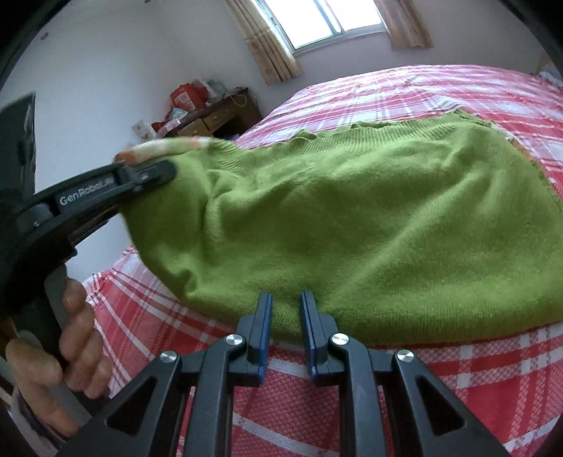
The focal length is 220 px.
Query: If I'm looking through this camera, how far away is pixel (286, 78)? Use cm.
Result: About 154.3 centimetres
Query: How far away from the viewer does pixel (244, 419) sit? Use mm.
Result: About 80 millimetres
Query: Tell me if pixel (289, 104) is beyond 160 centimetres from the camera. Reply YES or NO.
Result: NO
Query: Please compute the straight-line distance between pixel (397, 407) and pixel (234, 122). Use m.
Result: About 2.186 metres
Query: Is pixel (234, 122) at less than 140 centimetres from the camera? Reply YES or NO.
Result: NO
